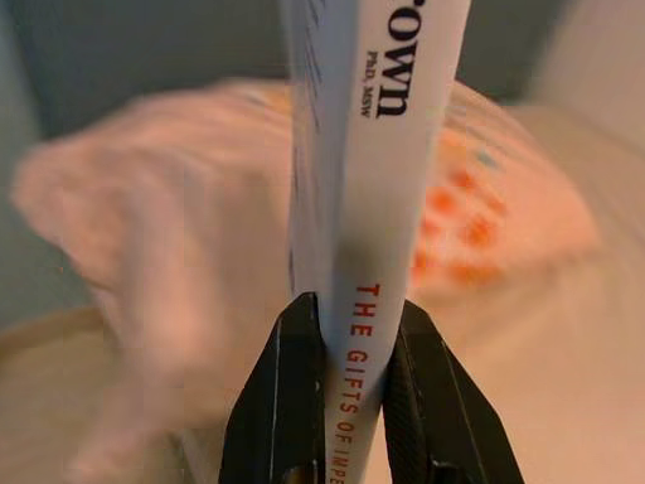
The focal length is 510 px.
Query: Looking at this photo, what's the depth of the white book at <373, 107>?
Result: Roughly 6.1 centimeters.
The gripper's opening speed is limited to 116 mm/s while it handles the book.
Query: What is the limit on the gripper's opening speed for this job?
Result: The opening speed is limited to 116 mm/s.
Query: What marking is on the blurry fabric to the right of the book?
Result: Orange-red spots
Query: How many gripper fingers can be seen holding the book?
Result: Two gripper fingers can be seen.
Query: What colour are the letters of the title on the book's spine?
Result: Red
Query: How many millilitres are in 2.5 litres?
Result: There are 2,500 millilitres in 2.5 litres.
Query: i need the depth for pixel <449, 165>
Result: It's roughly 58.1 centimeters from the lens.
